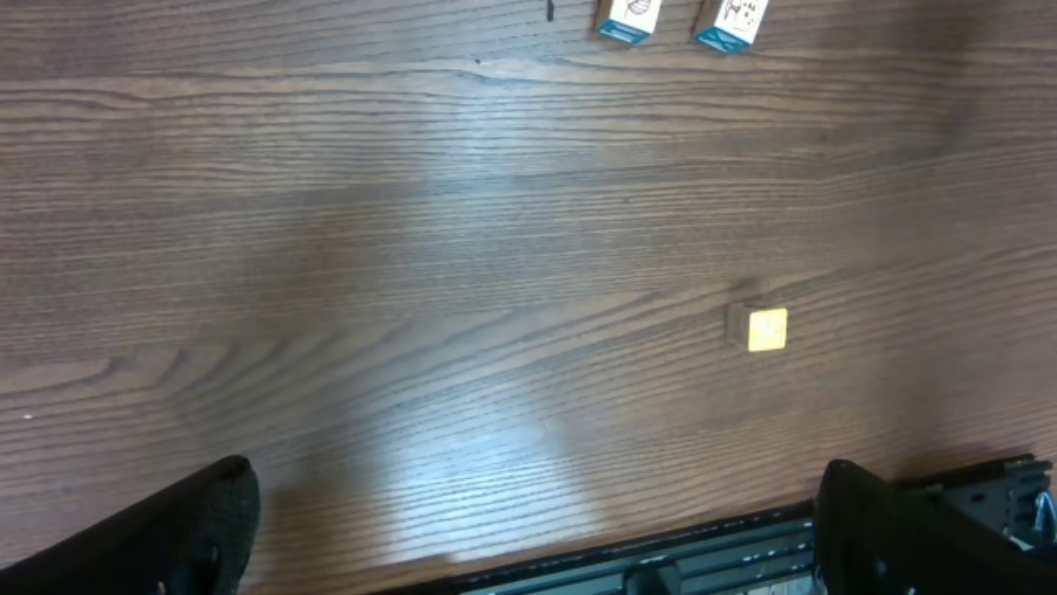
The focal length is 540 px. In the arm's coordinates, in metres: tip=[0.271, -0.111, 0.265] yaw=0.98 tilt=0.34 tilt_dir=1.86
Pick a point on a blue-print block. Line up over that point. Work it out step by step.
Blue-print block: pixel (714, 35)
Going straight down, the gripper lands at: (437, 269)
Offset right in the image ≈ 0.179 m
Offset up in the image ≈ 0.154 m
Image right, in the arm's axes = (cos(yaw), sin(yaw)) = (cos(0.98), sin(0.98)) = (0.557, 0.830)
Image up, in the arm's axes = (-sin(yaw), cos(yaw)) = (-0.830, 0.557)
Move = offset right × image right + offset up × image up = 0.179 × (0.557, 0.830) + 0.154 × (-0.830, 0.557) = (-0.028, 0.234) m
Goal = tip + move = (0.271, -0.111) + (-0.028, 0.234) = (0.243, 0.123) m
Distance to move = √((-0.028)² + 0.234²) = 0.236 m
Lined up before the move (within 0.02 m)? 0.236 ≥ 0.02, so no
